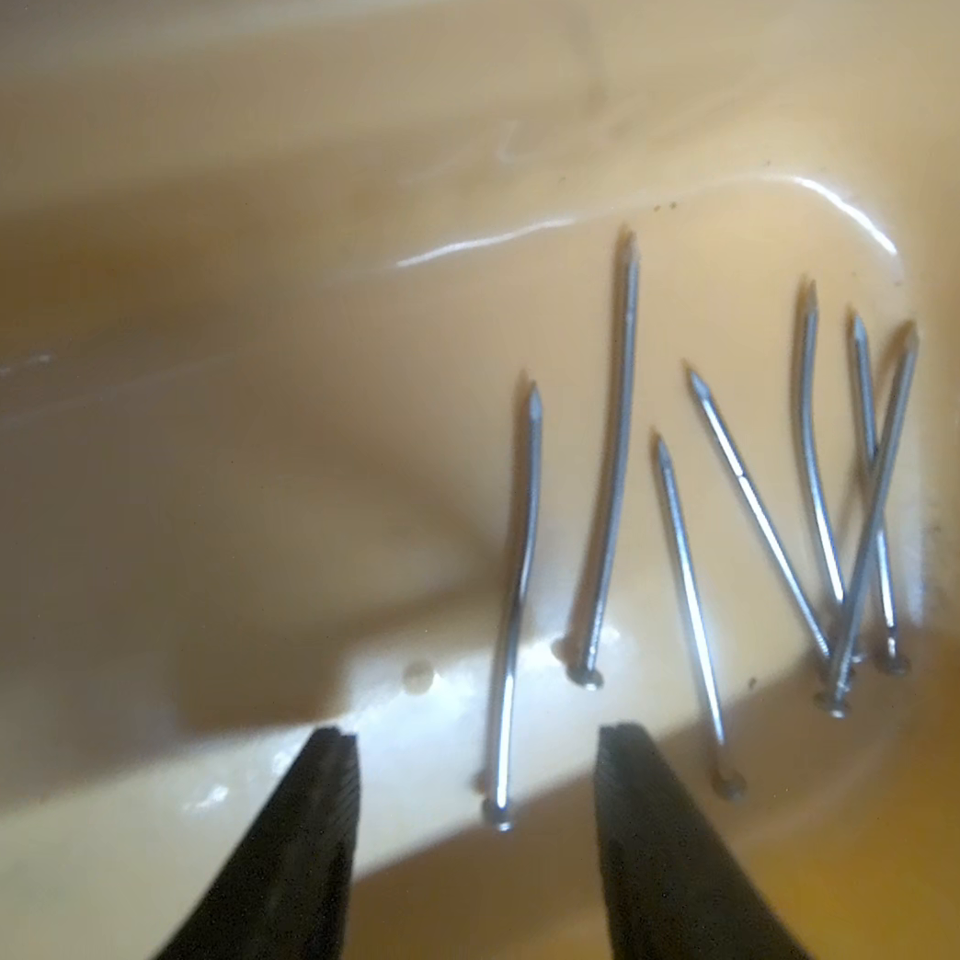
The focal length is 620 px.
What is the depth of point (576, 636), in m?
0.112
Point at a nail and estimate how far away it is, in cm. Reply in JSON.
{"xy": [497, 808], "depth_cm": 11.4}
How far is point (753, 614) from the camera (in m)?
0.122
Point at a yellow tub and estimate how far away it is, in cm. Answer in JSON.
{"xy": [98, 249], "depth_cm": 8.0}
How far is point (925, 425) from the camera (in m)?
0.122
